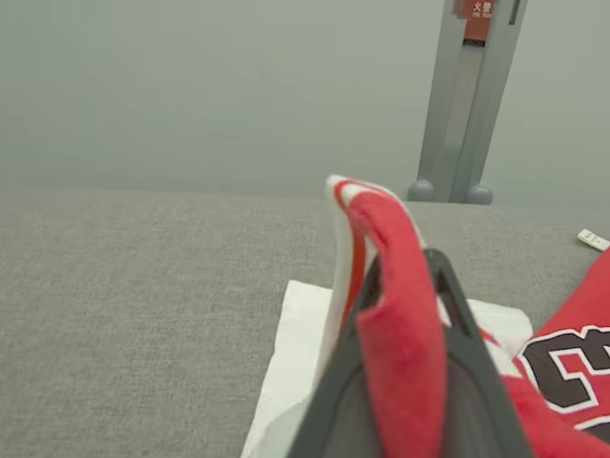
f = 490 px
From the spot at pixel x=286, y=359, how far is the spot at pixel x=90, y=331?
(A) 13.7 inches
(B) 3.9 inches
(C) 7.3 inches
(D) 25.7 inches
B
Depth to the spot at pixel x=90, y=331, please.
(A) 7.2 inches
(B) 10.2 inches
B
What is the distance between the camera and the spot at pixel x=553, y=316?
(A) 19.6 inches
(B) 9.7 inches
B
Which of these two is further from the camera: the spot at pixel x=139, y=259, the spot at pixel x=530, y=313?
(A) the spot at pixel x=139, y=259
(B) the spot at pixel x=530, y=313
A
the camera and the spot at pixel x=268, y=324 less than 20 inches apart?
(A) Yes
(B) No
A
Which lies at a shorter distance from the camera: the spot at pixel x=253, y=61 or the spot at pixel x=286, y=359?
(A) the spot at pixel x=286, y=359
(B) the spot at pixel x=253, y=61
A
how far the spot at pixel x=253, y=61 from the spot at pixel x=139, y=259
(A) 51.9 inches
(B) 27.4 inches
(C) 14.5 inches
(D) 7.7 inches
C
